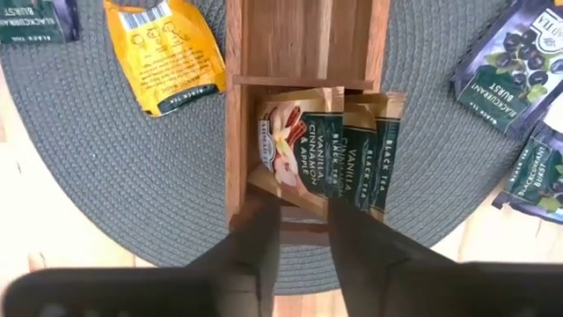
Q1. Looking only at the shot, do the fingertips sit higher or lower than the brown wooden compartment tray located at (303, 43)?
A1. Lower.

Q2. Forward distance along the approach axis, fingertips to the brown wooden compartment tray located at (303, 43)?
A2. 9.8 centimetres.

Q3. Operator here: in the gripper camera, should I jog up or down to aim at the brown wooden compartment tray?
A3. Up.

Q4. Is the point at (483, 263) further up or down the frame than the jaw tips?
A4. Down.

